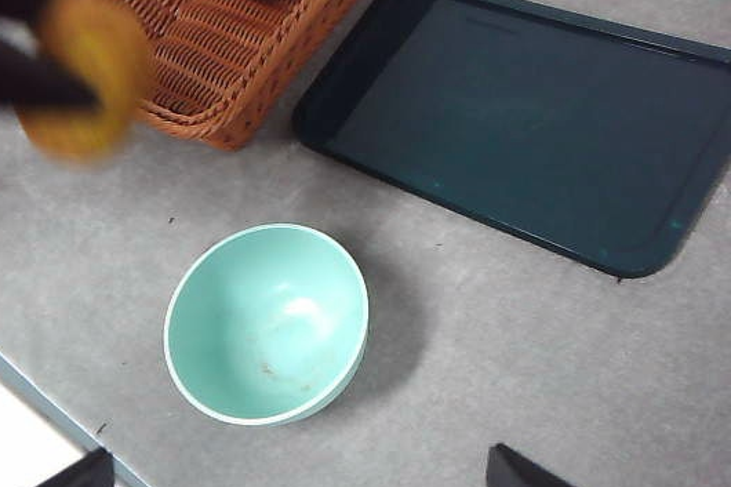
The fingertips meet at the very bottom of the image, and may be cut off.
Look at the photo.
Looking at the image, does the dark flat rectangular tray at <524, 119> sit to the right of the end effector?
yes

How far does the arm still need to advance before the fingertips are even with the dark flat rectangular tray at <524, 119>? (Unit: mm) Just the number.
318

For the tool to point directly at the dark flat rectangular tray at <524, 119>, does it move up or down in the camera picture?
up

